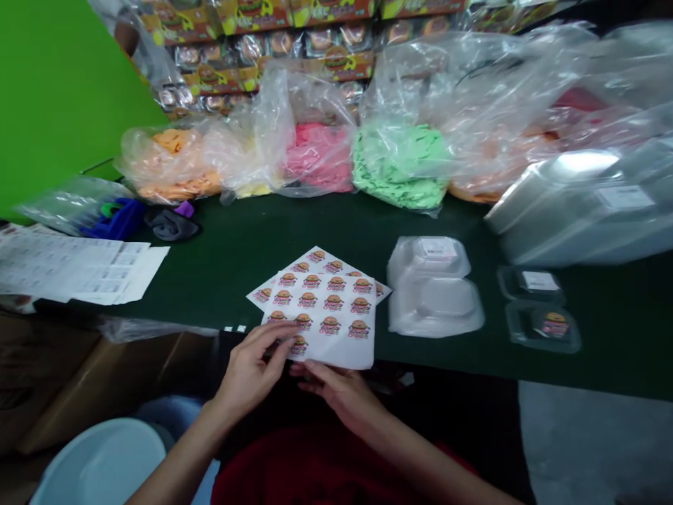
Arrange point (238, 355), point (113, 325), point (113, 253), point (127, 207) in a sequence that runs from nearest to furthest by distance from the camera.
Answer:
point (238, 355), point (113, 253), point (127, 207), point (113, 325)

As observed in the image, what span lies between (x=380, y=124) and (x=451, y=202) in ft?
0.948

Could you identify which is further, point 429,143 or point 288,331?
point 429,143

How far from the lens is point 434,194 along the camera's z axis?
0.517 metres

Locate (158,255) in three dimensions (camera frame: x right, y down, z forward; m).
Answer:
(-0.415, 0.009, 0.470)

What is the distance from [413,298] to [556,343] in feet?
0.839

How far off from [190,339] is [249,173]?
0.830 m

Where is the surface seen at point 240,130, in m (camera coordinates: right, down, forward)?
(-0.281, -0.468, 0.625)

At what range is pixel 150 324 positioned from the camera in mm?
576

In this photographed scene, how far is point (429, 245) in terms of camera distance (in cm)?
32.6

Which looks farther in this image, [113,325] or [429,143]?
[113,325]

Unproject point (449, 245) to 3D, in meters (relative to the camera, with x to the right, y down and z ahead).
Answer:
(0.150, -0.011, 0.326)

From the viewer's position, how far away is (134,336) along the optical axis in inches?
21.33

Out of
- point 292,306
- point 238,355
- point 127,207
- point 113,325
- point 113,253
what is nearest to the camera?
point 238,355

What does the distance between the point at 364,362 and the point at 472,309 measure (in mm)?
190

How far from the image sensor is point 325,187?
573 millimetres

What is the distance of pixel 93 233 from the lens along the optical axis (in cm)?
45.9

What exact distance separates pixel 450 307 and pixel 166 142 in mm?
844

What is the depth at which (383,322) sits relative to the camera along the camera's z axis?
0.383 m

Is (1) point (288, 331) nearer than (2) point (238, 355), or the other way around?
(2) point (238, 355)

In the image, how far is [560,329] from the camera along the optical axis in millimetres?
360

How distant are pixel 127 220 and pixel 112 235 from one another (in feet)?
0.191

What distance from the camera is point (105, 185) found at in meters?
0.532
